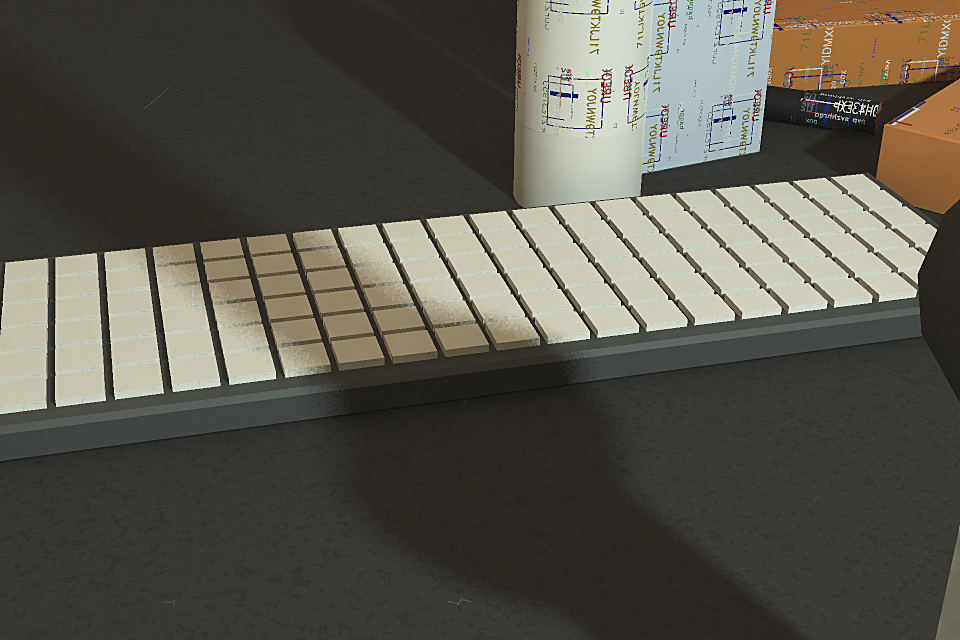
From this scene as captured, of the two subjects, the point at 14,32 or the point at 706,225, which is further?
the point at 14,32

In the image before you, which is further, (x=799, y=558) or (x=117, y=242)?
(x=117, y=242)

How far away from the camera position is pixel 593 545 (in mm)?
416

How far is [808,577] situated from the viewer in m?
0.403

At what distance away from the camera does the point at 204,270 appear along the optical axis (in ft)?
1.793

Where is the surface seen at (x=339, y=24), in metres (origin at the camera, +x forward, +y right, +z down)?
(0.896, -0.092, -0.192)

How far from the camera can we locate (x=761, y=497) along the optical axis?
17.25 inches

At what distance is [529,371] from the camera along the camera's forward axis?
488 millimetres

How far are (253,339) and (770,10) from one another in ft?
1.056

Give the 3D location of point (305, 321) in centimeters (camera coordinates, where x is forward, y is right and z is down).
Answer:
(50.4, -6.4, 0.1)

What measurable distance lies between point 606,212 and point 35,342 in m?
0.242

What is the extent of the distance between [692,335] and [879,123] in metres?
0.296

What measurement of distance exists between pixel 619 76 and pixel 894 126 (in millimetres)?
136

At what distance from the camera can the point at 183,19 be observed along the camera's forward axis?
0.903m

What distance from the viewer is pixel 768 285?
53.4 centimetres

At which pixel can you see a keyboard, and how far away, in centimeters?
(446, 309), 51.3 centimeters

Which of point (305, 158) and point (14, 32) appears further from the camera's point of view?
point (14, 32)

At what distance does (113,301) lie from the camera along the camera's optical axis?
1.694ft
